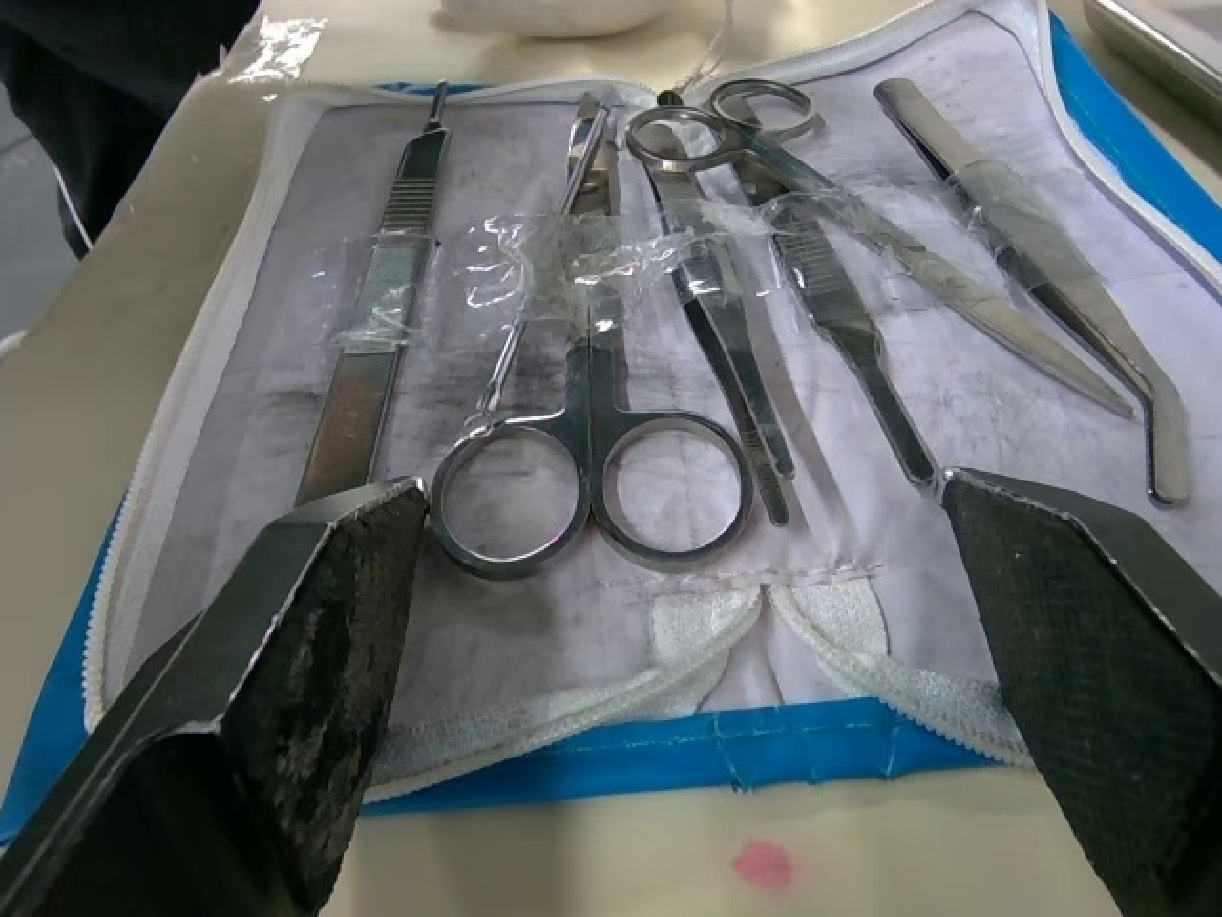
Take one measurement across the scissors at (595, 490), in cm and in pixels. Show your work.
True span ≈ 3.5 cm
Edges: (505, 580), (676, 411)
Span in the image = √((676 - 505)² + (580 - 411)²) = 240 px
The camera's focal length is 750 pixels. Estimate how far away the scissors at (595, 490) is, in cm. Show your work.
Distance from the camera = focal length · true span / span in the image = 750 · 3.5 / 240 = 10.9 cm
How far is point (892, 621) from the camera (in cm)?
9.5
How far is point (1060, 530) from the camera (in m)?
0.07
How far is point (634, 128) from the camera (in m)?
0.16
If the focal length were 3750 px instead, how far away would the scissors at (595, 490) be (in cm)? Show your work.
Distance from the camera = focal length · true span / span in the image = 3750 · 3.5 / 240 = 54.7 cm
